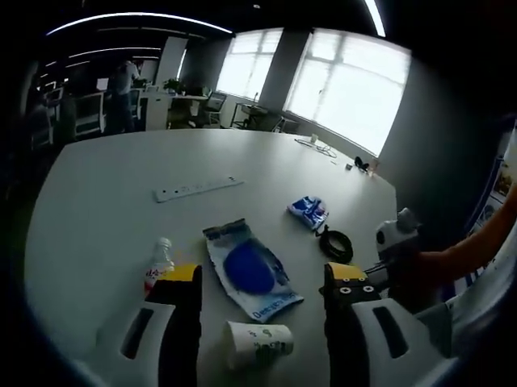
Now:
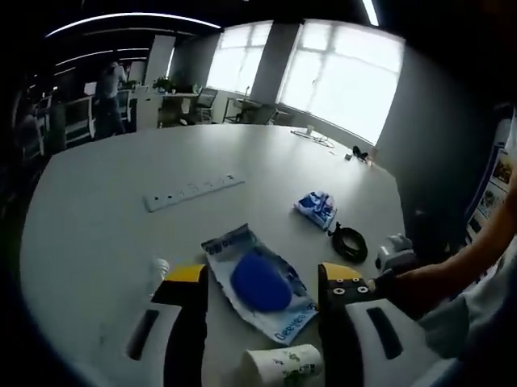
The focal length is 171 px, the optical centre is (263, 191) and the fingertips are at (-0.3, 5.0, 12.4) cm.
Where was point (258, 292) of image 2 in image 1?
[245, 276]
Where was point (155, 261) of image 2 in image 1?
[159, 240]
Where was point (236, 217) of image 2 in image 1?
[234, 212]
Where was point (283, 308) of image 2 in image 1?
[265, 292]
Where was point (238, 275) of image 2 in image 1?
[231, 260]
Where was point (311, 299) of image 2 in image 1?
[291, 289]
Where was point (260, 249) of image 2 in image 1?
[253, 241]
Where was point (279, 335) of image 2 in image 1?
[257, 314]
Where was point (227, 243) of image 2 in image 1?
[225, 232]
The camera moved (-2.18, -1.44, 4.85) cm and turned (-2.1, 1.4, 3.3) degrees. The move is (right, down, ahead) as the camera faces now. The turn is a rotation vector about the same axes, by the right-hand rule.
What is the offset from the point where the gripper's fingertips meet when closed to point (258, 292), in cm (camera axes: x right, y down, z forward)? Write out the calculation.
In image 1: (245, 276)
Lens distortion: too large to triangulate
Depth by eye ≈ 22.9 cm
Right of the camera ≈ -0.8 cm
Down from the camera ≈ 15.5 cm
From the fingertips = (right, down, depth) − fingertips = (-0.8, 15.5, 22.9) − (-0.3, 5.0, 12.4) = (-0.5, 10.5, 10.5) cm
Between the fingers? no
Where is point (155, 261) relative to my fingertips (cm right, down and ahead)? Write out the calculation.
In image 1: (159, 240)
Lens distortion: too large to triangulate
Depth by eye ≈ 19.0 cm
Right of the camera ≈ -15.3 cm
Down from the camera ≈ 9.9 cm
From the fingertips = (right, down, depth) − fingertips = (-15.3, 9.9, 19.0) − (-0.3, 5.0, 12.4) = (-15.0, 4.9, 6.6) cm
Between the fingers? no
